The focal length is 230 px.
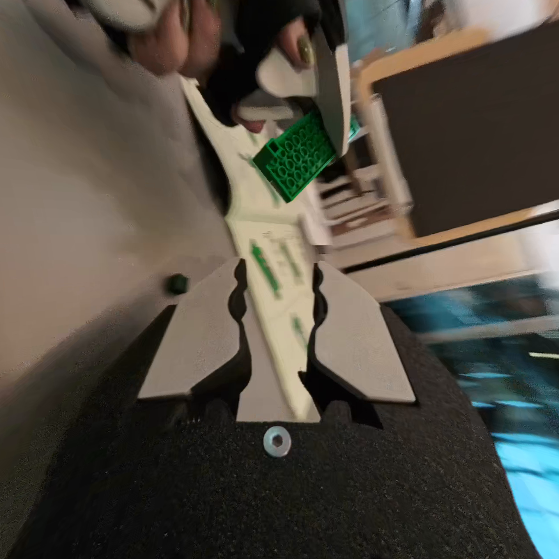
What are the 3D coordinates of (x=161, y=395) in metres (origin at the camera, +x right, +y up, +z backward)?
(-0.031, -0.031, -0.062)

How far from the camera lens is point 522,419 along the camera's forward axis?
14.490ft

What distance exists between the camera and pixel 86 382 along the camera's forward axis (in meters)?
0.095

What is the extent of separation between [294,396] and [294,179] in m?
0.198

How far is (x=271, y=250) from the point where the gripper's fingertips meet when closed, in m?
0.132

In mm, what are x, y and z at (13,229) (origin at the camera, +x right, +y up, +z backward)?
(-98, 18, -87)

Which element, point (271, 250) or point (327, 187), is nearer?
point (271, 250)

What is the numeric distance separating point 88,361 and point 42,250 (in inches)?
1.88

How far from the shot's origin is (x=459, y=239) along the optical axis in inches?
50.73

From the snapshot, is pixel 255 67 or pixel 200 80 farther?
pixel 200 80

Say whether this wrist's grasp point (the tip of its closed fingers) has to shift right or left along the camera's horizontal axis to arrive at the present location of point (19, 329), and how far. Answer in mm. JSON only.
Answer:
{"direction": "left", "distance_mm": 91}

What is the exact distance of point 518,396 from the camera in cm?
410.3

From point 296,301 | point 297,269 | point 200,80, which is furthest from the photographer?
point 297,269

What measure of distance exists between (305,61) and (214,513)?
18.0 centimetres

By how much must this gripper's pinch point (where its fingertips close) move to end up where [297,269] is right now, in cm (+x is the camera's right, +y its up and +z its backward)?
(2.5, 0.4, -18.9)

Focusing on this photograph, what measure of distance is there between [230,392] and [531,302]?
447.6 centimetres

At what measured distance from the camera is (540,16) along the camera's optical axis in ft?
8.809

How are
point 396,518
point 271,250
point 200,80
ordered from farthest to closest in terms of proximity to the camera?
point 271,250, point 200,80, point 396,518

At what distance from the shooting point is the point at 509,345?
3.977 meters

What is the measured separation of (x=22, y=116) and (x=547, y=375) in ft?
20.005

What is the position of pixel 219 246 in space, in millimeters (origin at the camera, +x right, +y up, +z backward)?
(-49, 27, -194)

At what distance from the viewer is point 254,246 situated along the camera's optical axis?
24.1 centimetres

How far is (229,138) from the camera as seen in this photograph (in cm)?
24.2

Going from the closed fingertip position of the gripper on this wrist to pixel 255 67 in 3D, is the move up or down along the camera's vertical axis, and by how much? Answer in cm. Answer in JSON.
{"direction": "up", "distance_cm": 10.1}

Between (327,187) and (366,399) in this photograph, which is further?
(327,187)

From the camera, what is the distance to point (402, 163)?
0.405m

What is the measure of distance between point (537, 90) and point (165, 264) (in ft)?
2.037
